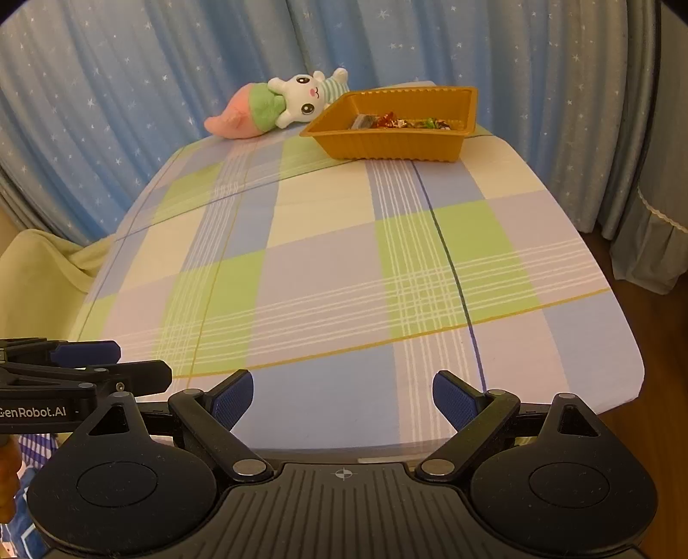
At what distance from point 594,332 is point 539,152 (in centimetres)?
111.6

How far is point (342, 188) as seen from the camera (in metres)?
0.47

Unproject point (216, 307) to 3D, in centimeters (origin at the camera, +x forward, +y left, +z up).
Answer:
(37.7, 15.6, -1.2)

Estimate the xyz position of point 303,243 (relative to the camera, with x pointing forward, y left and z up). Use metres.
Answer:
(0.408, 0.051, 0.071)

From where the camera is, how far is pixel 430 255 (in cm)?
34.2

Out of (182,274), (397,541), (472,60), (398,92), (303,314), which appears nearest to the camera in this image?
(397,541)

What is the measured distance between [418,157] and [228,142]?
20.97 inches

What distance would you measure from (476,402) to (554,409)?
2.7cm

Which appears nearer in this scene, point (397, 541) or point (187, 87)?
point (397, 541)

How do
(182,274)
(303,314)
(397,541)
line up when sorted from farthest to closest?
1. (182,274)
2. (303,314)
3. (397,541)

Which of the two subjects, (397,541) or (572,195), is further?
(572,195)

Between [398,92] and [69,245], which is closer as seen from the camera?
[398,92]

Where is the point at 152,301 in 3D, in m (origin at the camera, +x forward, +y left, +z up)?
(0.423, 0.286, -0.004)

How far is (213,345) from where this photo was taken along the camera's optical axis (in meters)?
0.34

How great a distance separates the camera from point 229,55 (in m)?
0.72

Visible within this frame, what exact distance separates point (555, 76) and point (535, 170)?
1.409 ft

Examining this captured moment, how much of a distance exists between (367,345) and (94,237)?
1481mm

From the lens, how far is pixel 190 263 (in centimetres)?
45.0

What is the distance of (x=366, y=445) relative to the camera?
0.785 ft

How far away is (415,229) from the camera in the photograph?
37.3 cm

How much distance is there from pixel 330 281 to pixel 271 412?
155mm

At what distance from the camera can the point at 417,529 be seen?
4.1 centimetres

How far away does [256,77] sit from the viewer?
0.80 m
